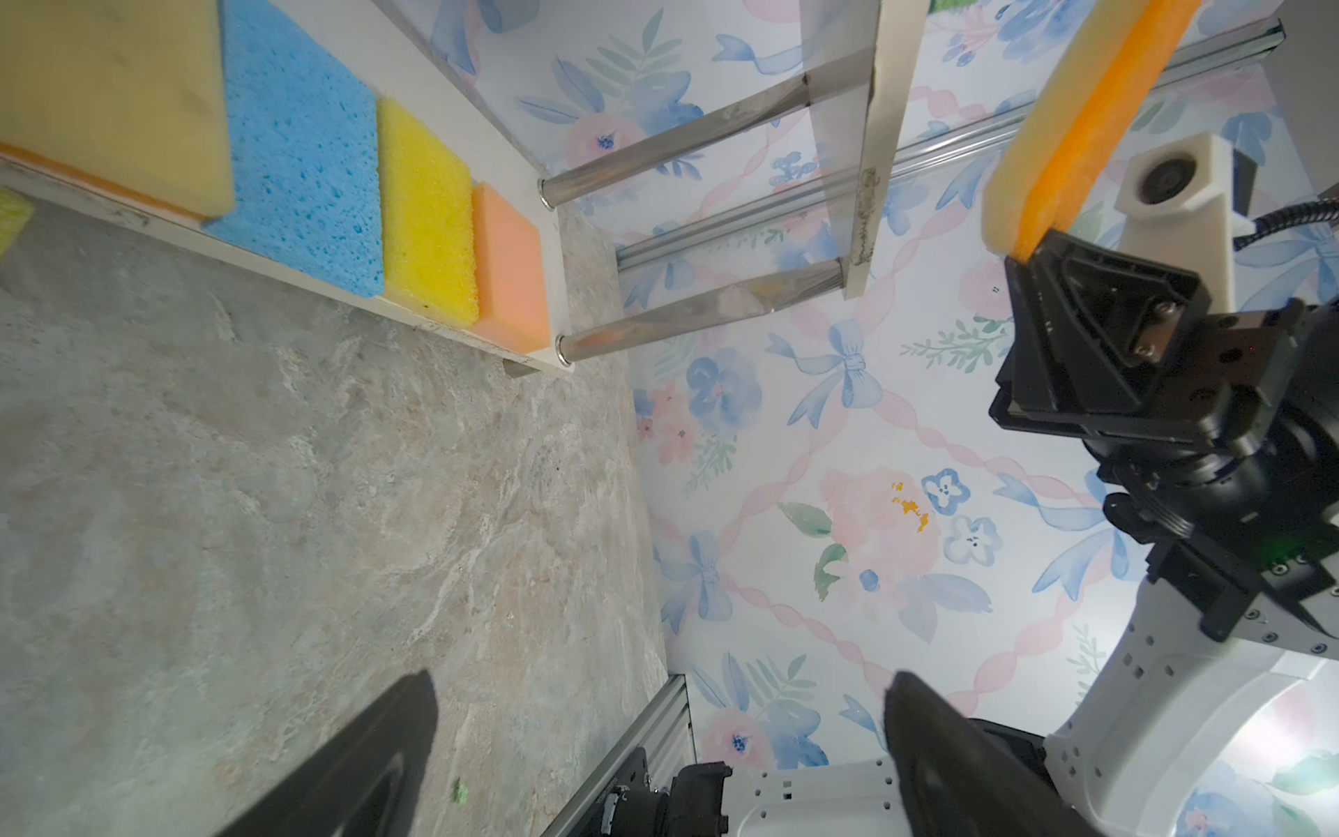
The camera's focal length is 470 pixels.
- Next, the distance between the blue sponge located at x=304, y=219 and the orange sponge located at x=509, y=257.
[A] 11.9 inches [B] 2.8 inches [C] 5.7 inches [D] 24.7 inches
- [C]
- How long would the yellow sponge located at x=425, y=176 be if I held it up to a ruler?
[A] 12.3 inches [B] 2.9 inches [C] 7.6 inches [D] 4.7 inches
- [D]
